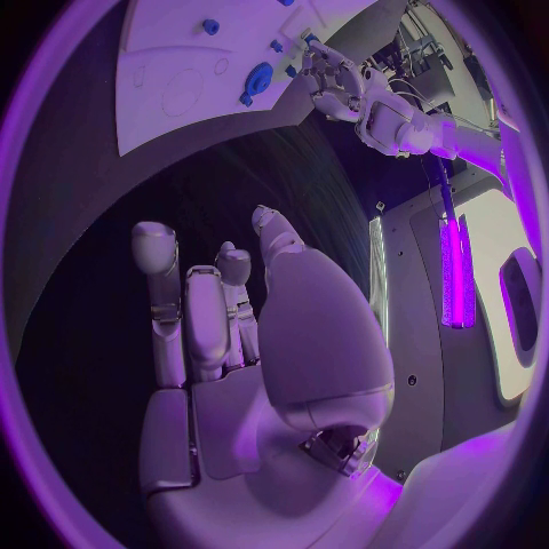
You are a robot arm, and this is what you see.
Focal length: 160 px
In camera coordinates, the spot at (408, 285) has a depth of 1.42 m.
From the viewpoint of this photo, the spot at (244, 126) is 0.34 m away.
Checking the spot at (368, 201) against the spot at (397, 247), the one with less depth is the spot at (397, 247).
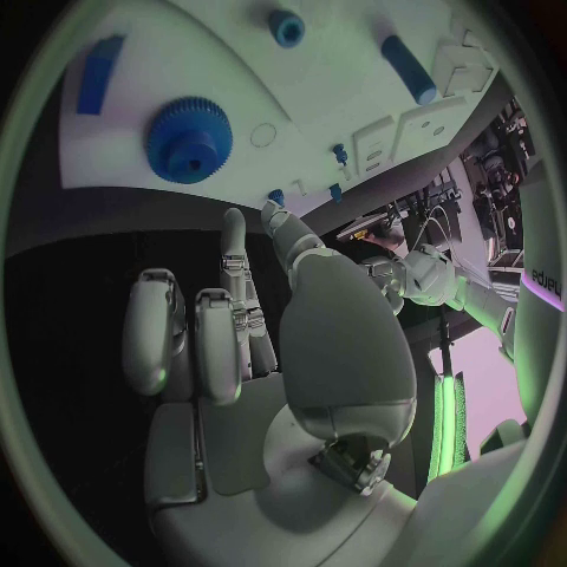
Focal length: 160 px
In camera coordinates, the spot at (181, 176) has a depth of 0.09 m.
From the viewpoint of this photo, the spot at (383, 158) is 0.19 m away.
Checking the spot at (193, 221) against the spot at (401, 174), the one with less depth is the spot at (193, 221).
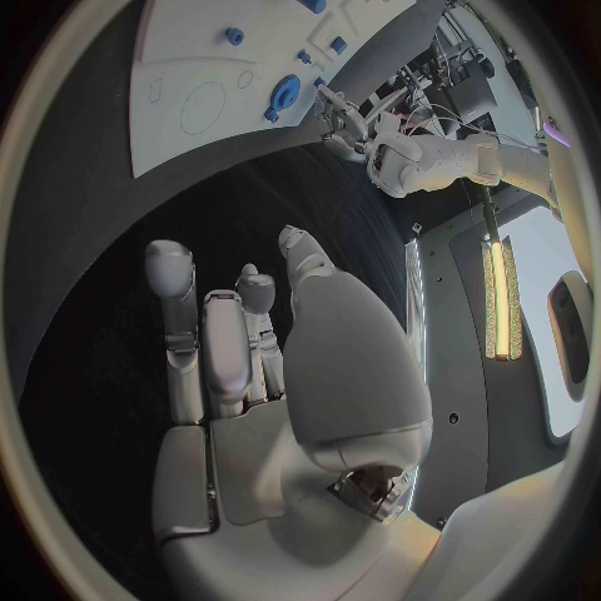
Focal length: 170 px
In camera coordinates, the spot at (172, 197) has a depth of 0.22 m.
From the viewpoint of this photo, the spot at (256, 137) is 0.28 m away.
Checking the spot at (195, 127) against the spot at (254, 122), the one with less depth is the spot at (195, 127).
